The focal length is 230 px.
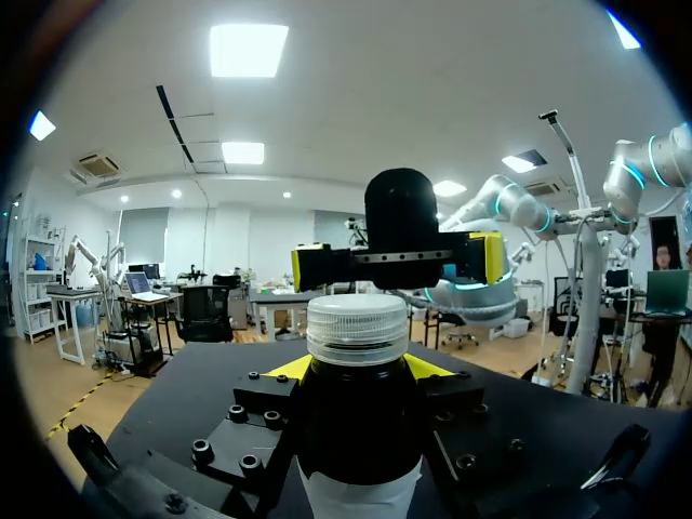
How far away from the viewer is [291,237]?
167.23 inches

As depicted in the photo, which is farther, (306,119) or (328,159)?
(328,159)

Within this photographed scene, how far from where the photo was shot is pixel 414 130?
2.030 m

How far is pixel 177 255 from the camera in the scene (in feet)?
11.319

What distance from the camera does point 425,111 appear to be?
1.711m

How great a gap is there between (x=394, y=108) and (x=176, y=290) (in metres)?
4.136

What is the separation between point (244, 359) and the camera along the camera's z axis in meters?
0.483

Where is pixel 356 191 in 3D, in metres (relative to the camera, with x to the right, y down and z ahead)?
(0.043, -1.219, 3.627)

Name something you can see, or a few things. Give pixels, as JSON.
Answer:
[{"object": "bottle", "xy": [359, 433]}]

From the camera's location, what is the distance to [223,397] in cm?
30.7

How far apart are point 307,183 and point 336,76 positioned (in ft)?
6.568

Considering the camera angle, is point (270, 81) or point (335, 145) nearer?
point (270, 81)

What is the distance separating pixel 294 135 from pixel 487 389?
2.552 metres

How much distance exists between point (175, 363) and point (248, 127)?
7.369ft

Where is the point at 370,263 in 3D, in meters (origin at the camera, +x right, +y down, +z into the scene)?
(0.015, -0.003, 0.200)

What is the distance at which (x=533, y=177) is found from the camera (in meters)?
2.756

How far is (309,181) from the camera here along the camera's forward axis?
126.14 inches

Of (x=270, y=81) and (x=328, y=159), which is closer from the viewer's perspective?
(x=270, y=81)
